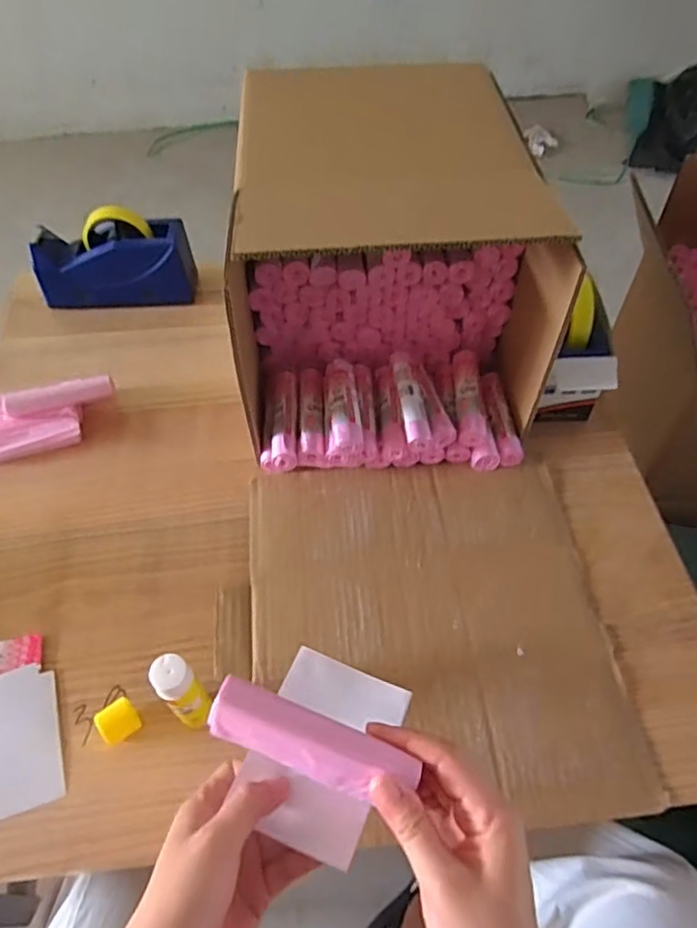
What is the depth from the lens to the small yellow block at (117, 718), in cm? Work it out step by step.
Edges: (99, 735), (136, 710)
Real size across the line of sight ≈ 3.8 cm
Size in pixels = √((136 − 99)² + (735 − 710)²) = 45 px
Focal length ≈ 630 px
Distance = focal length × real size / size in pixels = 630 × 3.8 / 45 = 53.2 cm
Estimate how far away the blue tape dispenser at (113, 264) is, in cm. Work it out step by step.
Edges: (31, 260), (192, 253)
Real size across the line of sight ≈ 21.7 cm
Size in pixels = √((192 − 31)² + (260 − 253)²) = 161 px
Distance = focal length × real size / size in pixels = 630 × 21.7 / 161 = 84.9 cm
